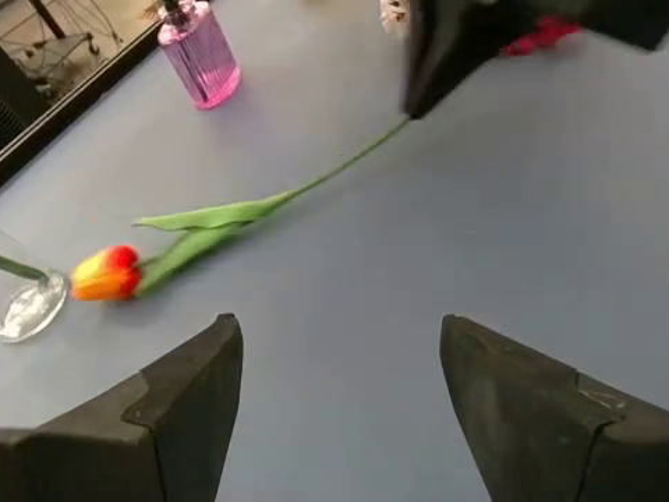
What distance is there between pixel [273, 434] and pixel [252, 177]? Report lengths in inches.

7.3

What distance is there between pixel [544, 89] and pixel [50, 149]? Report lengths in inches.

18.0

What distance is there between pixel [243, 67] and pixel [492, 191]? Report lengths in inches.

11.5

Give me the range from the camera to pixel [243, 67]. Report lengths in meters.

0.438

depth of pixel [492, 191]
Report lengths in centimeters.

25.7

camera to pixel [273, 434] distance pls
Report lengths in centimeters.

20.3

